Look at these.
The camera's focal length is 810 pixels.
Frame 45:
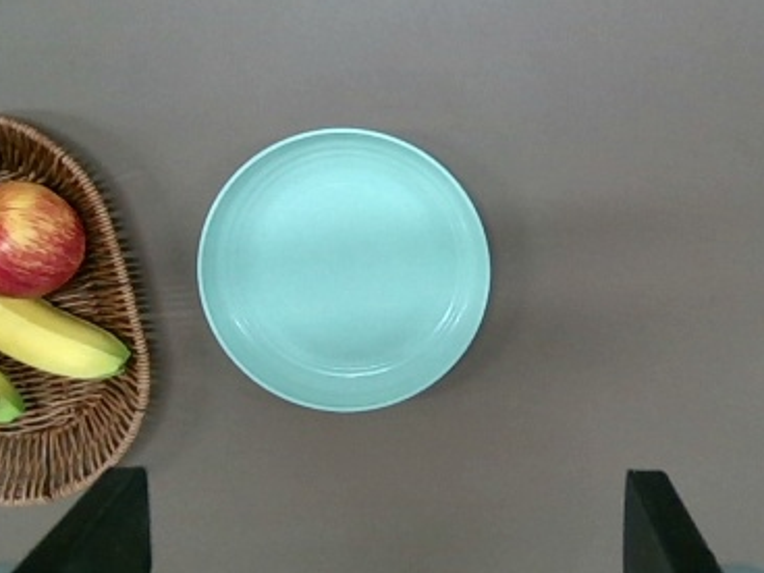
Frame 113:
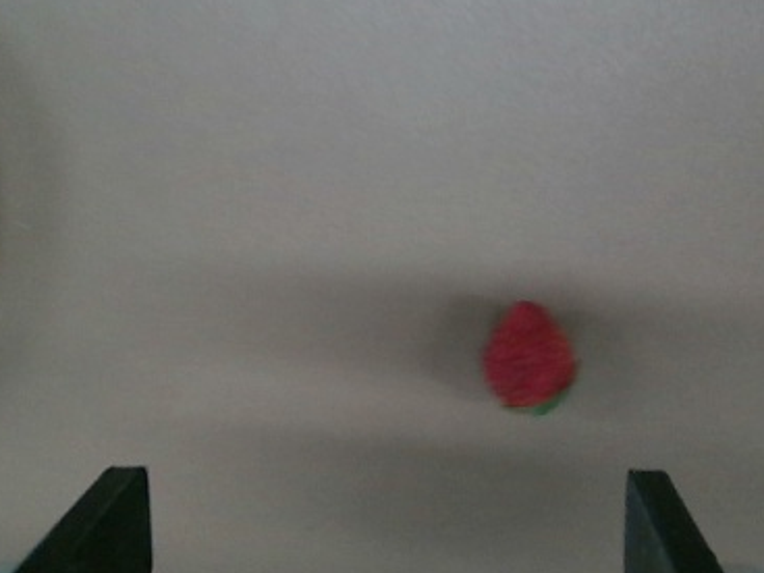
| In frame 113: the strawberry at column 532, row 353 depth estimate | 0.27 m |
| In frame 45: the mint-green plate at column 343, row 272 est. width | 0.20 m |
